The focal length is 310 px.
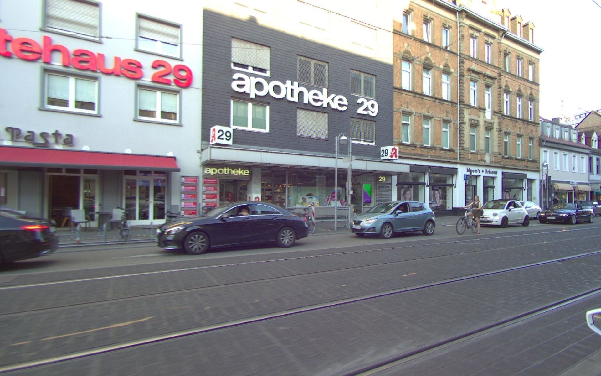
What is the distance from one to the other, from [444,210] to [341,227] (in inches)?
531

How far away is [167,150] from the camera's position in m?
14.6

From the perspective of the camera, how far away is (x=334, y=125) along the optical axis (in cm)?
1944

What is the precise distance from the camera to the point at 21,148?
11692 mm

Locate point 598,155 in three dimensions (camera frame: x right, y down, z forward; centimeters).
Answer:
(3931, -444, 4096)

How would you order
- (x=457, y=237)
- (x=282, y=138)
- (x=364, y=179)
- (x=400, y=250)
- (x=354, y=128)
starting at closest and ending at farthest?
1. (x=400, y=250)
2. (x=457, y=237)
3. (x=282, y=138)
4. (x=354, y=128)
5. (x=364, y=179)

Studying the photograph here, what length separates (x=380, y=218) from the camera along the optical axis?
11.6 m

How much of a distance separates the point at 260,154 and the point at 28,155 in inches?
349

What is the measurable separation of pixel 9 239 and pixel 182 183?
8.83 m

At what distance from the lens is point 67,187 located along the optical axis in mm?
16605

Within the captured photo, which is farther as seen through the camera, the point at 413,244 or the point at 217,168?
the point at 217,168

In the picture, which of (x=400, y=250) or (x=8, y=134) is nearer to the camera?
(x=400, y=250)

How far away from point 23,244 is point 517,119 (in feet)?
123

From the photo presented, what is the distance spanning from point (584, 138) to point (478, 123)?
27.2 m

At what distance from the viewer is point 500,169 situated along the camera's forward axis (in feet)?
94.7

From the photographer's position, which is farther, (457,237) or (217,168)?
(217,168)

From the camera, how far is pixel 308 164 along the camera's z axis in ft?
54.6

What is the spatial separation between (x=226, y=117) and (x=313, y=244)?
925 centimetres

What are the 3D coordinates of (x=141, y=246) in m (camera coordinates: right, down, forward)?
(-5.18, 1.72, 9.86)

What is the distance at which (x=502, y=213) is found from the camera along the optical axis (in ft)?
55.0

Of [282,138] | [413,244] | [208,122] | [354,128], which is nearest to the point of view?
[413,244]

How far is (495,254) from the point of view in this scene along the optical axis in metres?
7.50

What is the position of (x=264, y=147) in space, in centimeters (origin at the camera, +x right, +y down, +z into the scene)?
(-210, -225, 1696)
